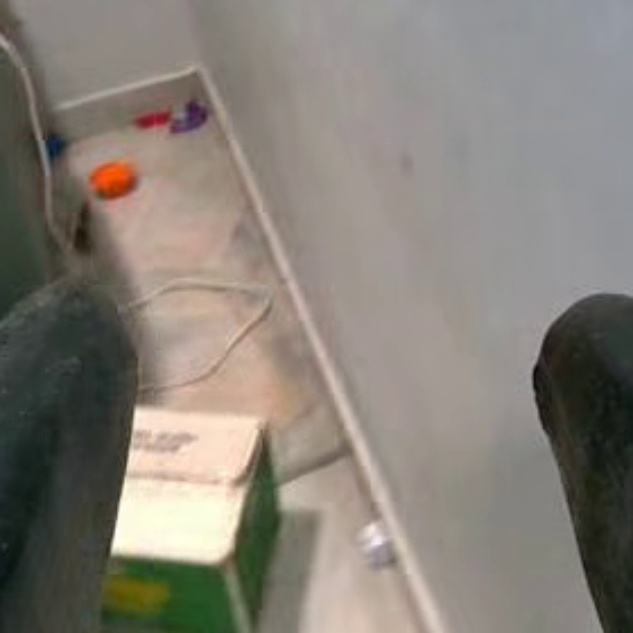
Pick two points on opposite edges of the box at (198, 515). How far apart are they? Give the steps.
Real size ≈ 22.5 cm
Opposite edges: (177, 632), (217, 414)
Apparent size = √((217 - 177)² + (632 - 414)²) = 222 px
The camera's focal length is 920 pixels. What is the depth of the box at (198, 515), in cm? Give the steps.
Distance from the camera = focal length × real size / apparent size = 920 × 22.5 / 222 = 93.2 cm
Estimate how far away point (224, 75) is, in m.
1.274
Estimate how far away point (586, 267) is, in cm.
30.1
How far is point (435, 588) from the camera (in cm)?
82.7
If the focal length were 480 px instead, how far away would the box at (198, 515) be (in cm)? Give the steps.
Distance from the camera = focal length × real size / apparent size = 480 × 22.5 / 222 = 48.6 cm
